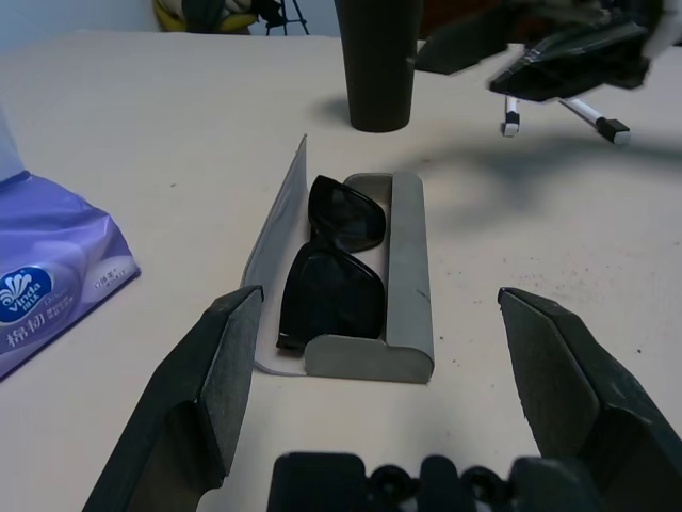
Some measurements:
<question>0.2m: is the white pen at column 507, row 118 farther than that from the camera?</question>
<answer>Yes</answer>
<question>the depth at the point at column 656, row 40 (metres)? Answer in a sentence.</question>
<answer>I'd say 0.231m.</answer>
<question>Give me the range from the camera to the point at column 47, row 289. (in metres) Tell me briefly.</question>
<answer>About 0.204m from the camera.</answer>
